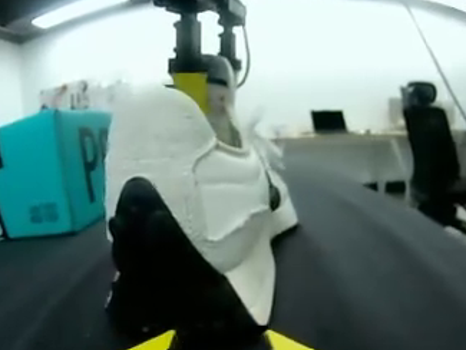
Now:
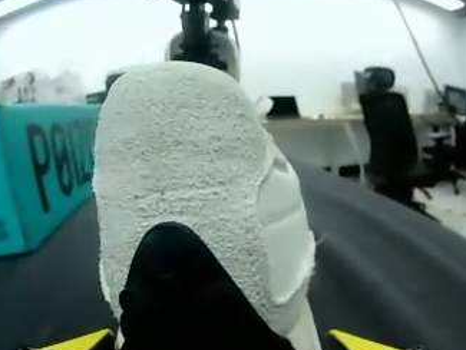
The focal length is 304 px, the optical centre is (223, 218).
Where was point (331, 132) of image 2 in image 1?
[378, 148]
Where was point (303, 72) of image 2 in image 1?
[351, 87]
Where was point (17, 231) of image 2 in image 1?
[66, 215]
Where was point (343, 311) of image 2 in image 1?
[310, 279]
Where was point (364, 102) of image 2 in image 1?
[408, 117]
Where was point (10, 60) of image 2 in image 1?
[62, 68]
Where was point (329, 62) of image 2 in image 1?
[376, 77]
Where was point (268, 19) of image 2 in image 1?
[315, 33]
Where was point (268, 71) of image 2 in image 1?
[318, 85]
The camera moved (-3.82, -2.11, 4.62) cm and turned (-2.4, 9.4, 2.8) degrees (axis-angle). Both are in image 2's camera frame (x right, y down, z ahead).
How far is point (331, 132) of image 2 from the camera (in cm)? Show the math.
Same point in image 1: (378, 148)
Lens distortion: too large to triangulate
Depth by eye ≈ 322.5 cm
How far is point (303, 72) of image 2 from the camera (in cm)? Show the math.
Same point in image 1: (351, 87)
Lens distortion: too large to triangulate
Depth by eye ≈ 289.8 cm
